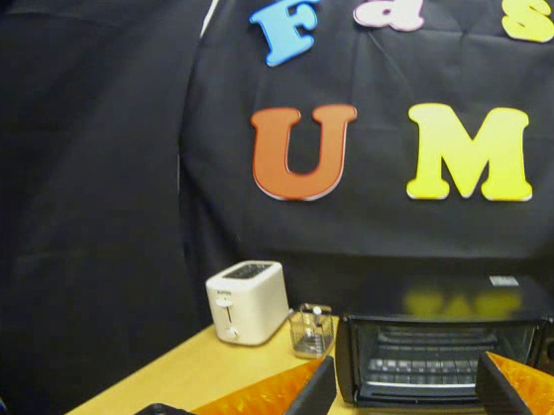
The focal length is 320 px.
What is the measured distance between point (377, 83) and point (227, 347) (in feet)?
2.797

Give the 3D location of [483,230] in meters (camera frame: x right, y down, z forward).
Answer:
(0.507, 0.063, 0.663)

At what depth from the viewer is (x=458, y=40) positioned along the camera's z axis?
716 millimetres

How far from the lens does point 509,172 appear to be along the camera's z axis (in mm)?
644

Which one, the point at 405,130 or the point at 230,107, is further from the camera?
the point at 230,107

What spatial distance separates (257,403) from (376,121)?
0.838 metres

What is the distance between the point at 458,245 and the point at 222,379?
2.132ft

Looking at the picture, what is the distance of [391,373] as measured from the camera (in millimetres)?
420

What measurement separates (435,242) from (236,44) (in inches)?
38.07

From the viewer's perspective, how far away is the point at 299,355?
0.576 m

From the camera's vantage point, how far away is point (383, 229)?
2.518ft

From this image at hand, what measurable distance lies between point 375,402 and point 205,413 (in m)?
0.403

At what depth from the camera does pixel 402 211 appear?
0.753m

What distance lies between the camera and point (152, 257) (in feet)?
2.940

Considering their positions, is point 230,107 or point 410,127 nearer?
point 410,127

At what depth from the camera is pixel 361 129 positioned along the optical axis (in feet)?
2.700

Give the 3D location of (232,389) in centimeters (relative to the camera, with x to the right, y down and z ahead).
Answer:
(-11.5, 34.9, 47.8)

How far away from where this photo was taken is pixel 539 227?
23.19 inches

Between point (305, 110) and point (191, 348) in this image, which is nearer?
point (191, 348)

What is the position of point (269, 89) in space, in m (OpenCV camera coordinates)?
(-0.053, -0.409, 0.940)

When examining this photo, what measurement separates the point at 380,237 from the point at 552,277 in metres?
0.487
